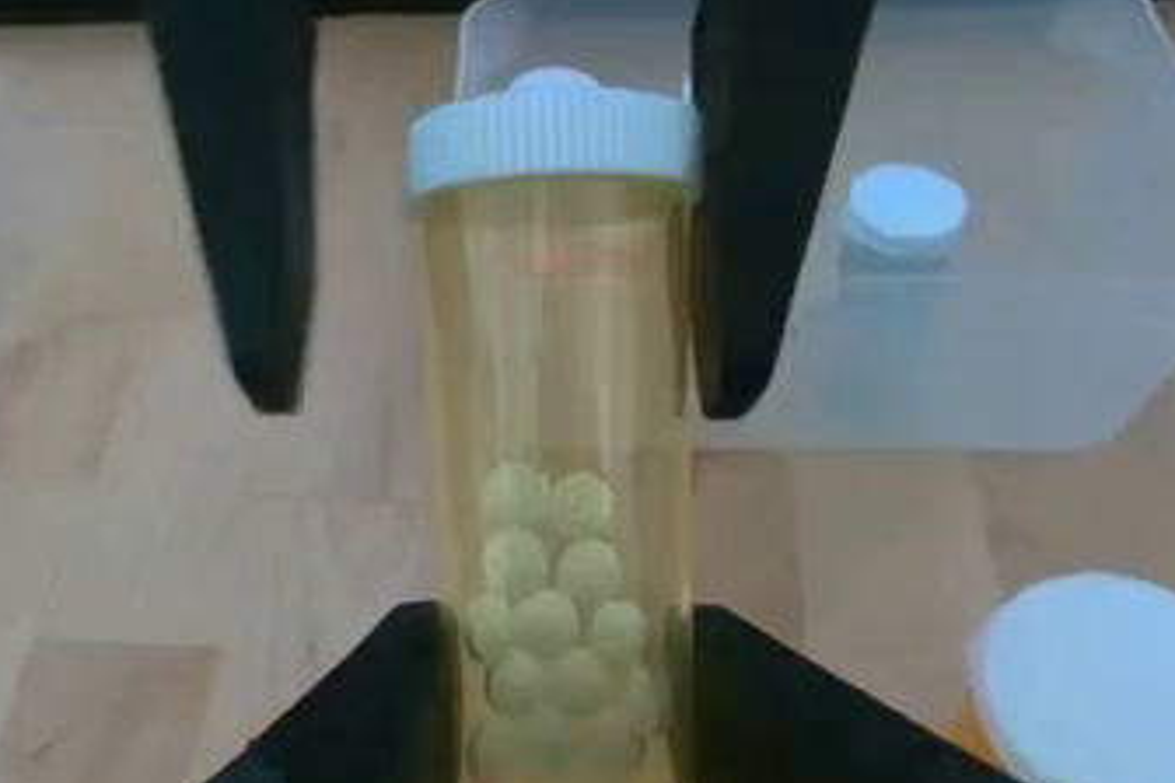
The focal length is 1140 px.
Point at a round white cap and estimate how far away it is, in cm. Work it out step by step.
Position in the image: (903, 211)
Edge pixels: (852, 185), (955, 237)
Span in pixels = √((955 - 852)² + (237 - 185)²) = 115 px
True span ≈ 2.6 cm
Distance from the camera = focal length · true span / span in pixels = 1140 · 2.6 / 115 = 25.8 cm
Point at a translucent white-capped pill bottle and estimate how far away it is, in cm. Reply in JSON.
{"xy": [554, 159], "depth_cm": 8.9}
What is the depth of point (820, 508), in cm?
28.6
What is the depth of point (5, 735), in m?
0.264
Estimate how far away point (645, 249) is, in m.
0.095
